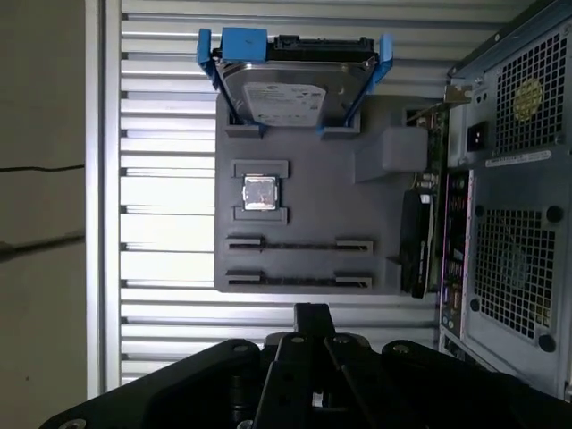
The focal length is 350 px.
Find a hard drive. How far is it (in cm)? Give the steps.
Pixel: (284, 80)
Edges: (206, 74), (377, 83)
Span in pixels = sqrt((377 - 206)^2 + (83 - 74)^2) = 171 px
Real span ≈ 11.3 cm
Distance = focal length * real span / span in pixels = 350 * 11.3 / 171 = 23.1 cm
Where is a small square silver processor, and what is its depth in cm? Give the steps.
Pixel: (259, 188)
Edges: (242, 193), (277, 193)
Span in pixels = 277 - 242 = 35 px
Real span ≈ 3.4 cm
Distance = focal length * real span / span in pixels = 350 * 3.4 / 35 = 34.0 cm
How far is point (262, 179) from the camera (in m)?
0.347
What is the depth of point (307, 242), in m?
0.362
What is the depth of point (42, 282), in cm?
118.0
